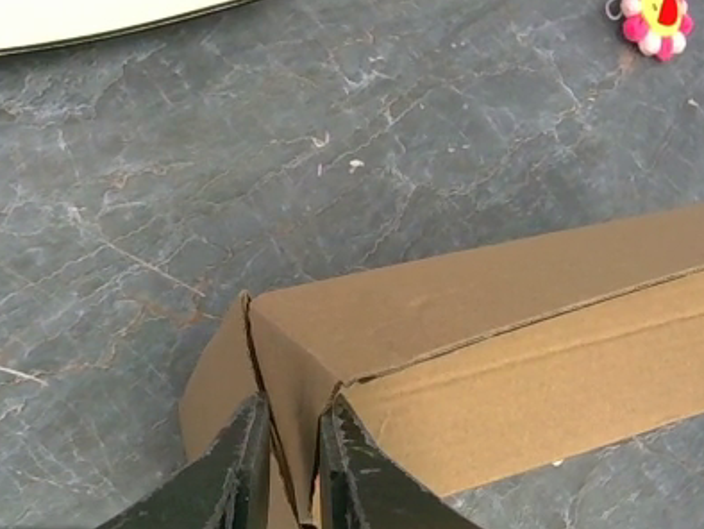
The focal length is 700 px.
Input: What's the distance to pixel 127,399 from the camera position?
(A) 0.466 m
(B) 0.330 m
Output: B
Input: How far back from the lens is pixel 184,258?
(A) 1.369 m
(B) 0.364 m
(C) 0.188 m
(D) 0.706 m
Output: B
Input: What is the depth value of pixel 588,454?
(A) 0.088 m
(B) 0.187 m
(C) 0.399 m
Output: C
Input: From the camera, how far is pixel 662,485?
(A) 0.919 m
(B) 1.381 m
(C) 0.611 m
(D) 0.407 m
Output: D
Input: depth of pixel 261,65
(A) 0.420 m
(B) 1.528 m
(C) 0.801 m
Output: A
